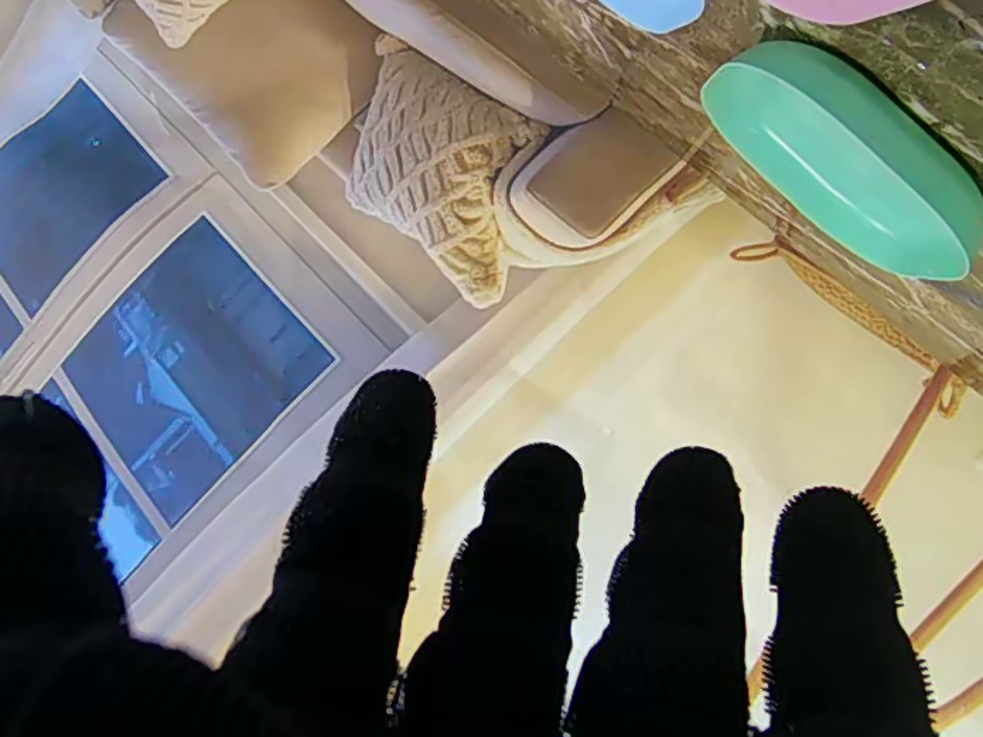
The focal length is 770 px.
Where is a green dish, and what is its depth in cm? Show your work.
Pixel: (806, 118)
Edge pixels: (738, 57), (970, 269)
Apparent span = √((970 − 738)² + (269 − 57)²) = 314 px
Real span ≈ 12.2 cm
Distance from the camera = focal length × real span ÷ apparent span = 770 × 12.2 ÷ 314 = 29.9 cm
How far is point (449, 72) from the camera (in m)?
0.713
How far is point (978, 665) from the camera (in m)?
0.469
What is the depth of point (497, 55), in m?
0.662
